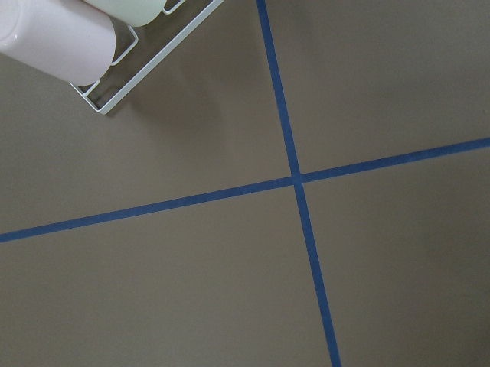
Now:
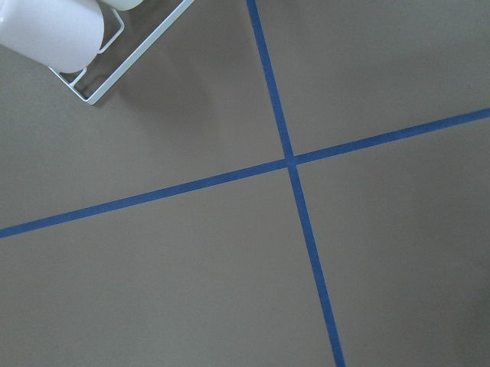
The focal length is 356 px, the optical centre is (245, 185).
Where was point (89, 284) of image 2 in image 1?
[94, 290]
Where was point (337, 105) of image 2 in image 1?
[346, 124]
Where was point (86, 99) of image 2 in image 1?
[98, 108]
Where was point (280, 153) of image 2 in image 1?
[287, 170]
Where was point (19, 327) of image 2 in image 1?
[27, 327]
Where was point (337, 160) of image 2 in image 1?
[343, 181]
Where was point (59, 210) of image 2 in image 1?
[69, 216]
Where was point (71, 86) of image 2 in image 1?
[85, 95]
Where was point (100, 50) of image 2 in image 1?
[113, 63]
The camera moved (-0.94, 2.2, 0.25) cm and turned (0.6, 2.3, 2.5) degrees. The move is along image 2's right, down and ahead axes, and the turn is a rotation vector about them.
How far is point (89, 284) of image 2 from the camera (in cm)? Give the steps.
Match in image 1: (94, 290)
Lens distortion: small
Corrected for the turn = (94, 290) rotated by (-0.6, -2.3, -2.5) degrees = (81, 303)
Disparity in y = 303 - 284 = 19 px
Pixels from centre = 303 - 185 = 118 px
Depth = (focal length · move down - pixels from centre · move ahead) / disparity = (356 · 2.2 - 118 · 0.25) / 19 = (783.2 - 29.5) / 19 = 753.7 / 19 = 39.7 cm
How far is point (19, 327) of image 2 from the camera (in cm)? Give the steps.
Match in image 1: (27, 327)
Lens distortion: small
Corrected for the turn = (27, 327) rotated by (-0.6, -2.3, -2.5) degrees = (13, 345)
Disparity in y = 345 - 327 = 18 px
Pixels from centre = 345 - 185 = 160 px
Depth = (focal length · move down - pixels from centre · move ahead) / disparity = (356 · 2.2 - 160 · 0.25) / 18 = (783.2 - 40) / 18 = 743.2 / 18 = 41.3 cm
